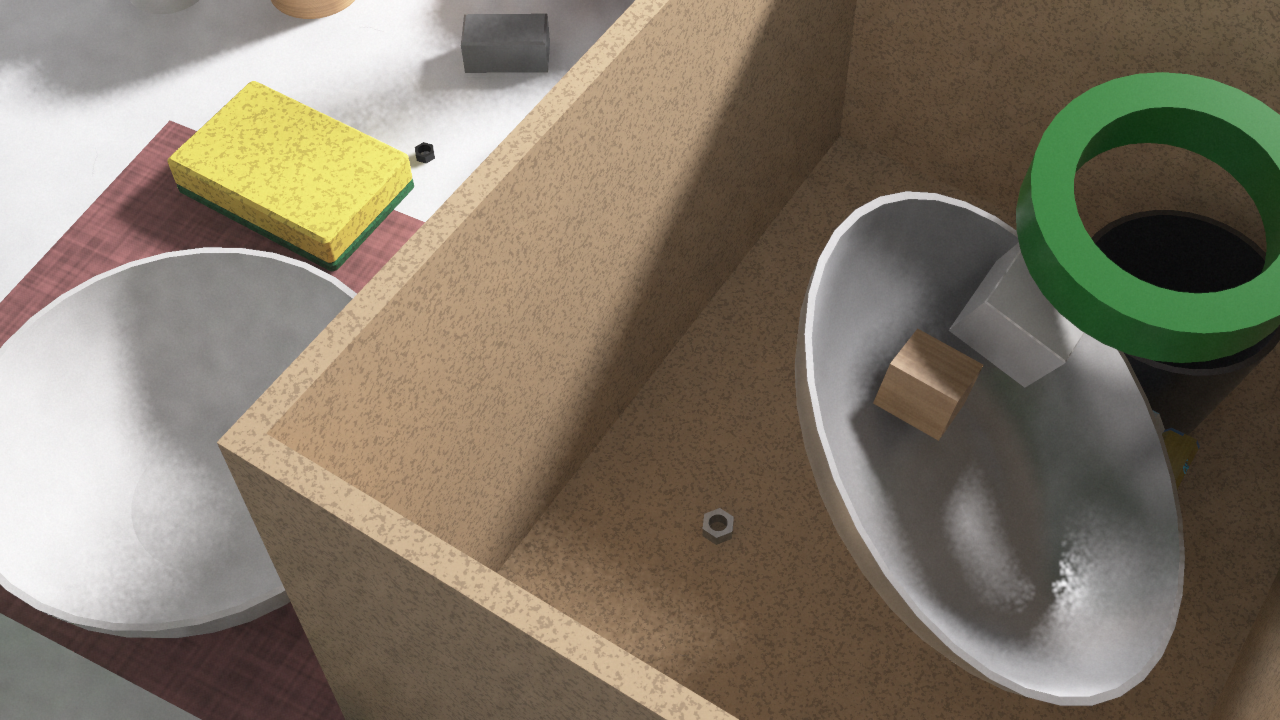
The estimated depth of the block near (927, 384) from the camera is 54.2 centimeters.
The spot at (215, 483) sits 69.0 centimeters from the camera.
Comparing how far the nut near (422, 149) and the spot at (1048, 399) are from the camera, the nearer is the spot at (1048, 399).
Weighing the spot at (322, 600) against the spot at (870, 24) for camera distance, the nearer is the spot at (322, 600).
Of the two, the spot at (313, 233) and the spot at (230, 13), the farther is the spot at (230, 13).
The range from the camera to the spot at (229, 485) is 68.9 centimeters.
